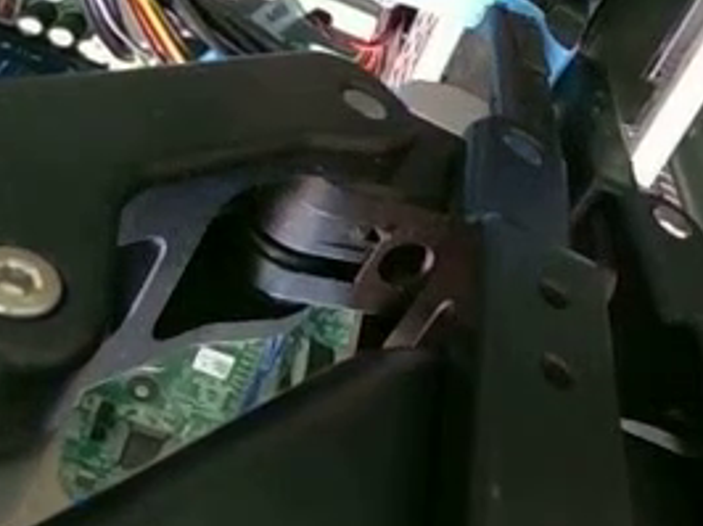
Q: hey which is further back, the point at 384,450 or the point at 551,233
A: the point at 551,233
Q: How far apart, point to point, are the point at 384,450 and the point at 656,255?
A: Close to 50 mm.
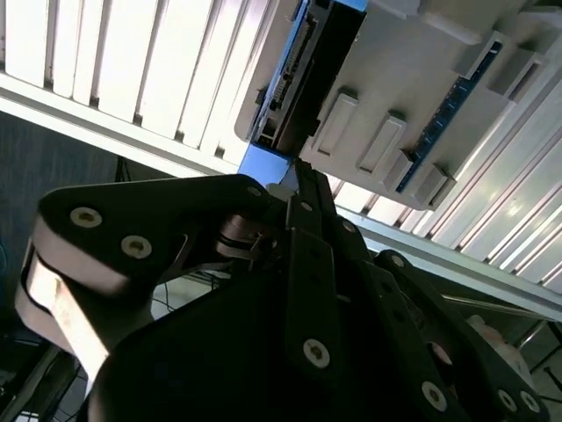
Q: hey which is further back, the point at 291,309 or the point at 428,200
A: the point at 428,200
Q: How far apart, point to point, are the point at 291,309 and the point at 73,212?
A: Close to 51 mm.
